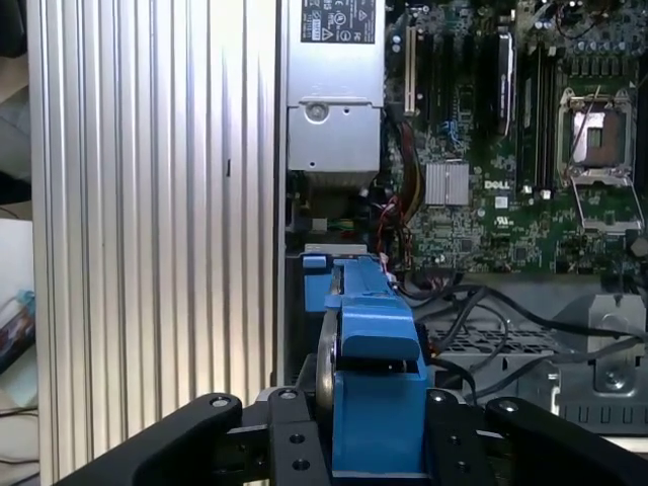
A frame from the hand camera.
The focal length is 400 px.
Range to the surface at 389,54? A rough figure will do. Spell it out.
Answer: forty centimetres
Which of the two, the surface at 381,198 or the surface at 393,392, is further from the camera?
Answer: the surface at 381,198
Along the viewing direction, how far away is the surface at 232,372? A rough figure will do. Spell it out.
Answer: forty-four centimetres
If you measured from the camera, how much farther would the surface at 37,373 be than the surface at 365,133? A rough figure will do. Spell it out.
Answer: seventeen centimetres
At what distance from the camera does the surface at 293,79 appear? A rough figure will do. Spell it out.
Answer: twenty-seven centimetres
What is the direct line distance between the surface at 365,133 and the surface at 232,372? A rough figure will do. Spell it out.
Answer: thirty centimetres
